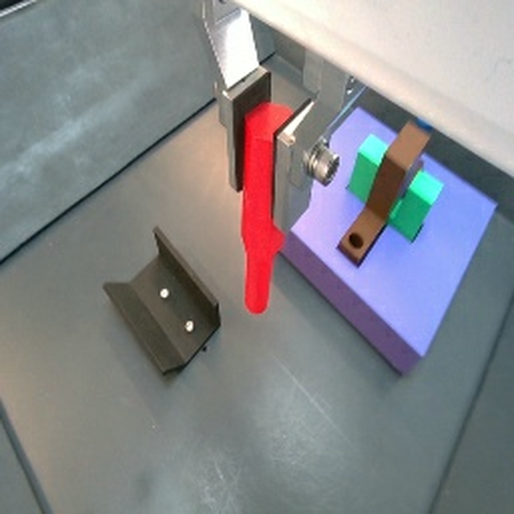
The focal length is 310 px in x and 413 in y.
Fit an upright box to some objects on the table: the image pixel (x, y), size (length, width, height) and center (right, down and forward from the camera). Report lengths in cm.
- black angled bracket: [167, 308], [11.7, 8.5, 4.6], [-11.6, 4.5, 38.7] cm

